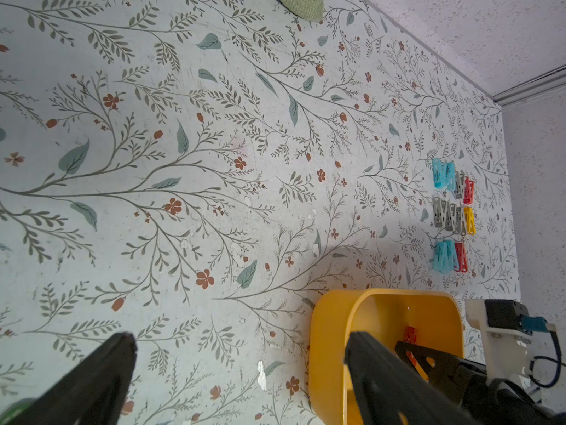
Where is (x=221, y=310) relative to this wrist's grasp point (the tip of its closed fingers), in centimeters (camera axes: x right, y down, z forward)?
(-5.2, 4.9, 15.3)

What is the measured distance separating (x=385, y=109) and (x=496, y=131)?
521mm

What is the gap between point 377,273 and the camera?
1.322 feet

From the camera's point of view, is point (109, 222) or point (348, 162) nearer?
point (109, 222)

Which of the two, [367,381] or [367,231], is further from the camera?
[367,231]

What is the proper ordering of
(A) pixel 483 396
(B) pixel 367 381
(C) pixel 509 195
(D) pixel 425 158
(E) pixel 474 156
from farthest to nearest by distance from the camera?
1. (C) pixel 509 195
2. (E) pixel 474 156
3. (D) pixel 425 158
4. (A) pixel 483 396
5. (B) pixel 367 381

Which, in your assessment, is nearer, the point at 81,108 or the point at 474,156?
the point at 81,108

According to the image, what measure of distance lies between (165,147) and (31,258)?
140 mm

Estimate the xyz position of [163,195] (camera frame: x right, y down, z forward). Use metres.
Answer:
(-0.120, -0.016, 0.222)

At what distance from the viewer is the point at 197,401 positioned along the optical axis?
0.741 feet

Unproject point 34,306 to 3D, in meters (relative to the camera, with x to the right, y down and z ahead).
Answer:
(-0.193, 0.069, 0.158)

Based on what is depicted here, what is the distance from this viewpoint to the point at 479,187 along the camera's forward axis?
0.67 meters

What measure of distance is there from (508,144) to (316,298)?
35.25 inches

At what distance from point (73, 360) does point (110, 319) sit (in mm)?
36

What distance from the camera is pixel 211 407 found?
23.4 cm

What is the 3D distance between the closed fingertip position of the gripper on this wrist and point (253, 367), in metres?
0.20

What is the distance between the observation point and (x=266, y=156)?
11.72 inches

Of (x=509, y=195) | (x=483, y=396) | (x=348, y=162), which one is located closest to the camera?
(x=483, y=396)

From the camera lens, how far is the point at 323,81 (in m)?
0.37

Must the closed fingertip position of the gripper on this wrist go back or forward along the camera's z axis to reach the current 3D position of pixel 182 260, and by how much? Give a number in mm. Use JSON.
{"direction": "forward", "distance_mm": 134}

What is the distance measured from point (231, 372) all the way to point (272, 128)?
0.890ft

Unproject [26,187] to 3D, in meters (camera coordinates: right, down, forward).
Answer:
(-0.204, -0.018, 0.160)

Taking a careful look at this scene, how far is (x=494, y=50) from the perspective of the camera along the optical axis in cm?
67.8

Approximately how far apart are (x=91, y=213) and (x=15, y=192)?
0.175 ft

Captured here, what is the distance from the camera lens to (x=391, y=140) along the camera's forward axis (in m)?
0.47

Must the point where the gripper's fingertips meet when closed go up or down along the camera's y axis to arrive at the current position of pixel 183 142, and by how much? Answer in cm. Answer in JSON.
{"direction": "up", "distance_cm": 11.9}

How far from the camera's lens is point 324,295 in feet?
1.04
